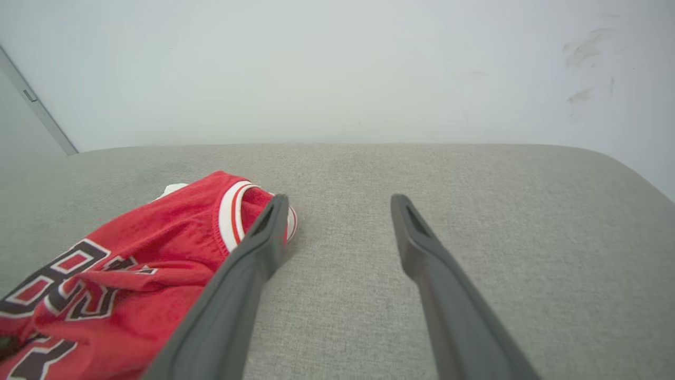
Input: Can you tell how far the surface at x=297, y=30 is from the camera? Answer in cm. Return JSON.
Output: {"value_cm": 50.9}
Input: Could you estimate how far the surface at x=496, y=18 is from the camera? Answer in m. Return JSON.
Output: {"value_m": 0.445}
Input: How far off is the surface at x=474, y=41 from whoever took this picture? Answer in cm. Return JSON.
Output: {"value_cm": 47.1}
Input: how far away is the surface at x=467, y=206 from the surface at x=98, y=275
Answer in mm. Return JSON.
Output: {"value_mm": 327}
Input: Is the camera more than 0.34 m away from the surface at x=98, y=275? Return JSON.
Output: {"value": false}
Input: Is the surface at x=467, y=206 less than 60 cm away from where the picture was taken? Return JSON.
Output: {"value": true}
